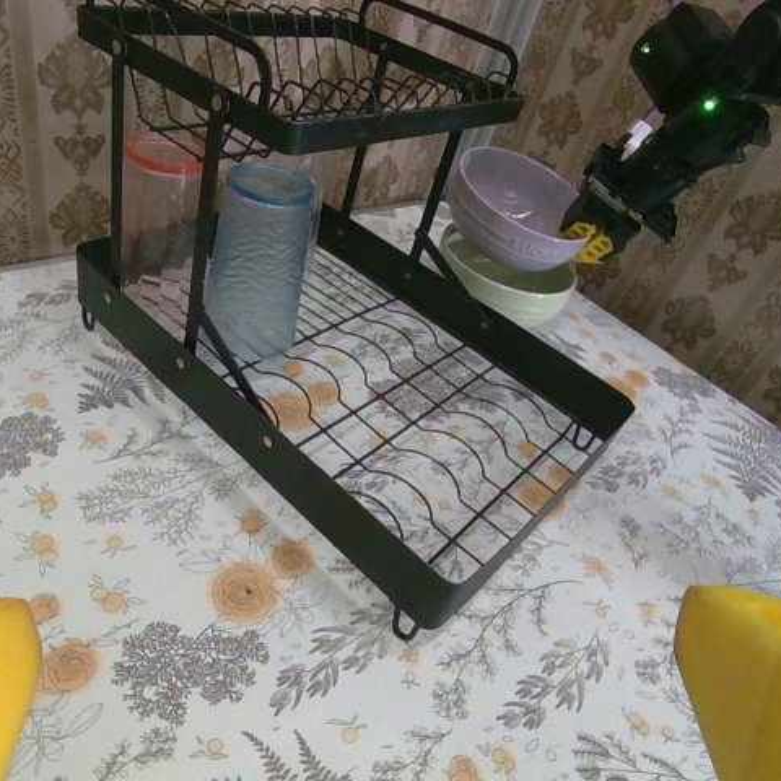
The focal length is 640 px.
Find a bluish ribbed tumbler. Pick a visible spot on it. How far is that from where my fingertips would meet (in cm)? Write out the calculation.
Where the fingertips would meet: at (352, 623), depth ≈ 9.4 cm
Bluish ribbed tumbler: at (261, 251), depth ≈ 47.5 cm
Ahead = object depth - fingertip depth = 47.5 - 9.4 = 38.1 cm
Right of the fingertips ≈ -6.1 cm
Down from the fingertips ≈ -13.9 cm
Straight-line distance = √(ahead² + right² + down²) = √(38.1² + (-6.1)² + (-13.9)²) = 41.0 cm
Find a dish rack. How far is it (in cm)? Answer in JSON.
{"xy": [423, 430], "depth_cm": 55.0}
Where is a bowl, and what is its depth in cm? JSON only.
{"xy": [524, 296], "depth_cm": 63.7}
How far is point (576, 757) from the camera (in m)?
0.367
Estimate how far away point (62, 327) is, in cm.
54.4
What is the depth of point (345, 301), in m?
0.676
